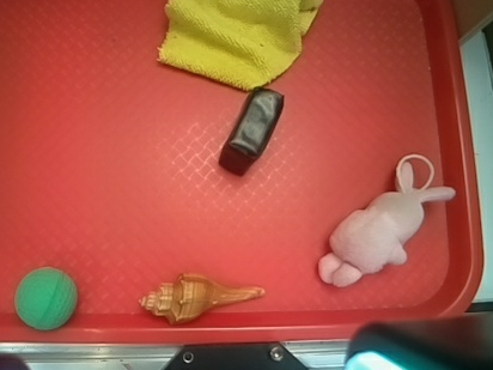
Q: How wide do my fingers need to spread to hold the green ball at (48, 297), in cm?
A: In reality, the green ball at (48, 297) is 3.7 cm wide.
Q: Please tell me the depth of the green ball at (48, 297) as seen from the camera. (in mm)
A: The distance from the camera to the green ball at (48, 297) is 245 mm.
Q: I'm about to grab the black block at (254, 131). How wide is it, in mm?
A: The estimated width of the black block at (254, 131) is 24 mm.
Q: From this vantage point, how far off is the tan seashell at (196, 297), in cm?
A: The distance from the camera to the tan seashell at (196, 297) is 25.6 cm.
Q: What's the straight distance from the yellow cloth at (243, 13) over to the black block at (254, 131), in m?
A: The distance from the yellow cloth at (243, 13) to the black block at (254, 131) is 0.100 m.
